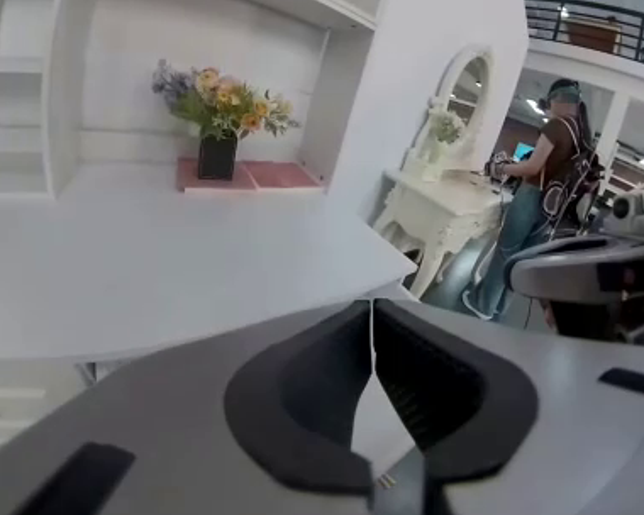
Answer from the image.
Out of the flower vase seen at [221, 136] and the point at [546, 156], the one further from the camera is the point at [546, 156].
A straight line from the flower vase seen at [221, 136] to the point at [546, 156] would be 1538 millimetres long.
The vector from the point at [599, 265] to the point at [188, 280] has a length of 466 millimetres.
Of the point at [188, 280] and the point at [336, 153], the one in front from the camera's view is the point at [188, 280].
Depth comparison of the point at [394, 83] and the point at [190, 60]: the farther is the point at [394, 83].
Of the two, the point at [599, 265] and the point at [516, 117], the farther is the point at [516, 117].
